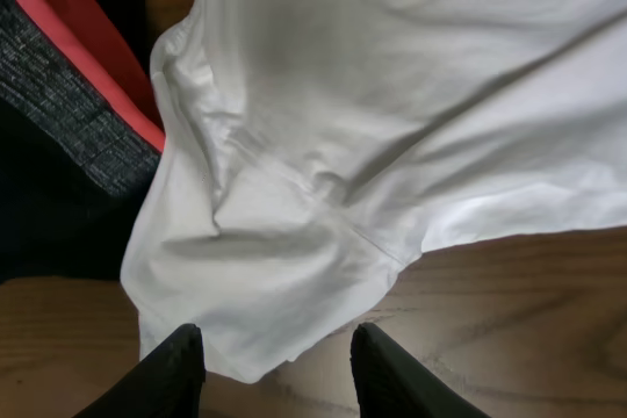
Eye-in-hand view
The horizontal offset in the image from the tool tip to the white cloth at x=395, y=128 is 0.07 m to the right.
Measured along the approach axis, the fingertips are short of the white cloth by 0.15 m.
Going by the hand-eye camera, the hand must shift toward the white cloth up.
